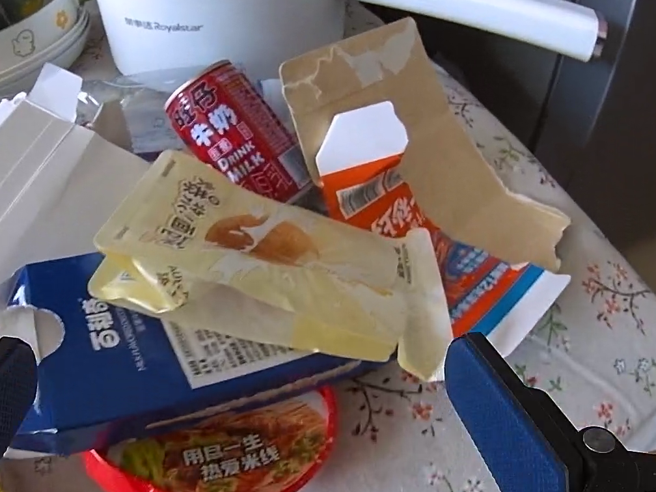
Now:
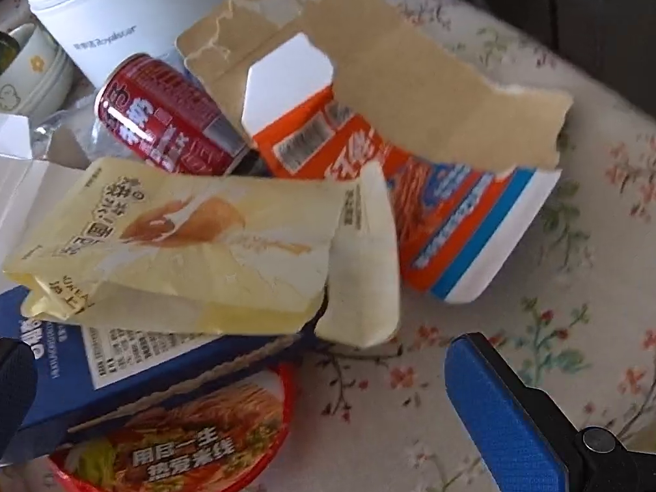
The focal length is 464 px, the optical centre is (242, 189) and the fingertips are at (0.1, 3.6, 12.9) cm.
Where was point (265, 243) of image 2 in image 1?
[352, 279]
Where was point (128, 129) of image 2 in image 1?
[204, 130]
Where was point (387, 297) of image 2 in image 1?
[440, 344]
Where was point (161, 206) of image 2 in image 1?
[237, 217]
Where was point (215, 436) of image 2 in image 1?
[260, 443]
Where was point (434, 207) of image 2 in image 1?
[457, 278]
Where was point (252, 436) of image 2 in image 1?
[297, 446]
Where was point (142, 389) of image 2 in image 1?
[232, 393]
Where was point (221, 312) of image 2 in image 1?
[315, 332]
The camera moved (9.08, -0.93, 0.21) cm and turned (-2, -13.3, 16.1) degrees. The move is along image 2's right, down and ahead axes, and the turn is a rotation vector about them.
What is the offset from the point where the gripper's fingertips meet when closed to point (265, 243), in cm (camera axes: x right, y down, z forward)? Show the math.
Same point in image 1: (352, 279)
Lens distortion: small
With the camera's turn undone = (352, 279) rotated by (2, 13.3, -16.1) degrees = (494, 217)
Parallax in x = 494 - 265 = 229 px
Pixels from centre = 494 - 242 = 252 px
Depth = (focal length × move right - pixels from centre × move ahead) / parallax = (464 × 9.08 - 252 × 0.21) / 229 = (4213.12 - 52.92) / 229 = 4160.2 / 229 = 18.2 cm
Right of the camera = (x - centre x) × depth / focal length = (265 - 242) × 18.2 / 464 = 0.9 cm
Down from the camera = (y - centre y) × depth / focal length = (243 - 189) × 18.2 / 464 = 2.1 cm
From the fingertips = (right, down, depth) - fingertips = (0.9, 2.1, 18.2) - (0.1, 3.6, 12.9) = (0.8, -1.5, 5.3) cm
Between the fingers? no
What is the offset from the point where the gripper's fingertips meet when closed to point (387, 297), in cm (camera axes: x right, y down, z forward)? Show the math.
Same point in image 1: (440, 344)
Lens distortion: too large to triangulate
Depth by eye ≈ 15.9 cm
Right of the camera ≈ 5.3 cm
Down from the camera ≈ 3.9 cm
From the fingertips = (right, down, depth) - fingertips = (5.3, 3.9, 15.9) - (0.1, 3.6, 12.9) = (5.2, 0.3, 3.0) cm
Between the fingers? no
